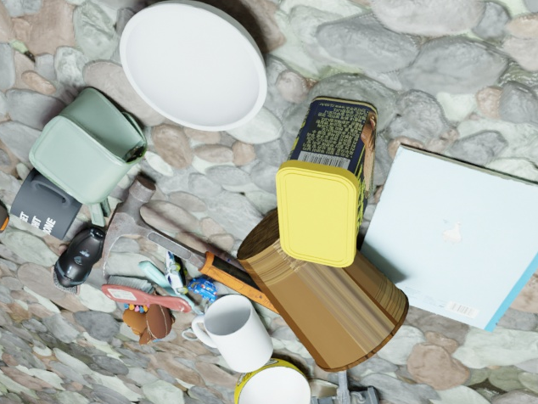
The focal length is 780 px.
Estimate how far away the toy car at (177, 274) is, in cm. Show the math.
Edges: (172, 252), (176, 293)
Actual size parallel to the image plane ≈ 5.6 cm
Size in pixels = √((176 - 172)² + (293 - 252)²) = 41 px
Depth = focal length × actual size / size in pixels = 780 × 5.6 / 41 = 106.5 cm
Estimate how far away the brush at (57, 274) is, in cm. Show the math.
Edges: (61, 253), (77, 294)
Actual size parallel to the image plane ≈ 7.0 cm
Size in pixels = √((77 - 61)² + (294 - 253)²) = 44 px
Depth = focal length × actual size / size in pixels = 780 × 7.0 / 44 = 124.1 cm
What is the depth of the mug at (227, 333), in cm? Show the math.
Edges: (211, 303), (264, 365)
Actual size parallel to the image plane ≈ 11.7 cm
Size in pixels = √((264 - 211)² + (365 - 303)²) = 82 px
Depth = focal length × actual size / size in pixels = 780 × 11.7 / 82 = 111.3 cm
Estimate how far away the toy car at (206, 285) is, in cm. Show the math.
Edges: (187, 295), (216, 281)
Actual size parallel to the image plane ≈ 4.5 cm
Size in pixels = √((216 - 187)² + (295 - 281)²) = 32 px
Depth = focal length × actual size / size in pixels = 780 × 4.5 / 32 = 109.7 cm
